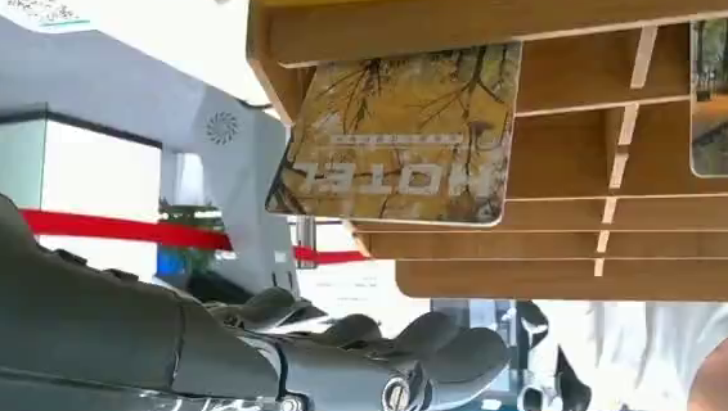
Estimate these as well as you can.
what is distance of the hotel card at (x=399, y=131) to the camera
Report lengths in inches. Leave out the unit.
5.3
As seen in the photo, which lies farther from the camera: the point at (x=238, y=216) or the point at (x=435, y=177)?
point at (x=238, y=216)
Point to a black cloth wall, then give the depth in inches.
Not in the image.
